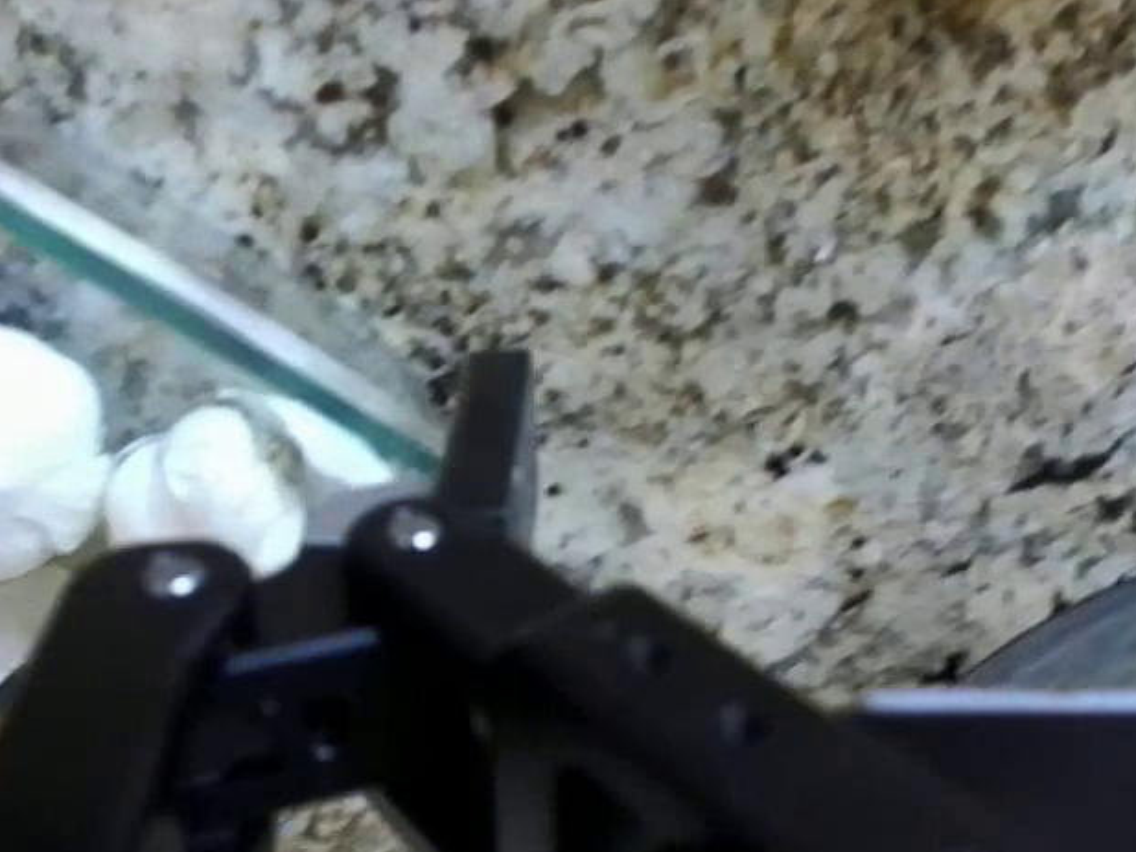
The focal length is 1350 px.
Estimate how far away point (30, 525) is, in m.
0.284
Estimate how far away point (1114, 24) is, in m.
0.301
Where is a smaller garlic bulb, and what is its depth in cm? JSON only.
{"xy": [208, 477], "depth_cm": 28.6}
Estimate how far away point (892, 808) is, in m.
0.075
